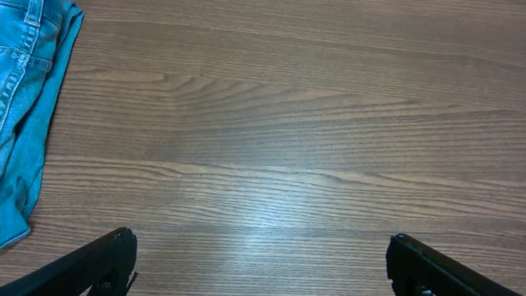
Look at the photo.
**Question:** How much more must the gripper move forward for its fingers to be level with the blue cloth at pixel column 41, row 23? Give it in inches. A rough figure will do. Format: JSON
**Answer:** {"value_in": 10}

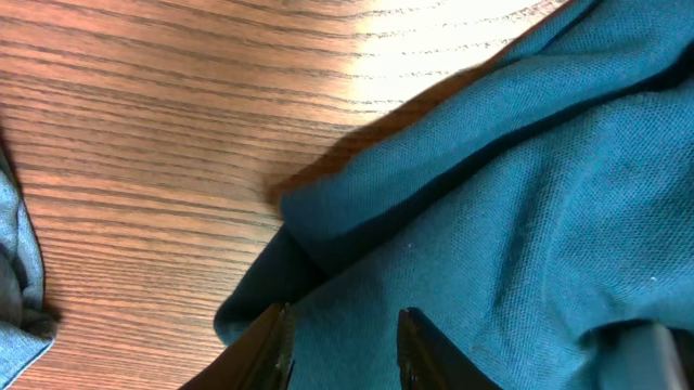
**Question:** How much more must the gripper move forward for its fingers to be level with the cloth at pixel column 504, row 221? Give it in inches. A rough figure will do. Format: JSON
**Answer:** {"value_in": 2}

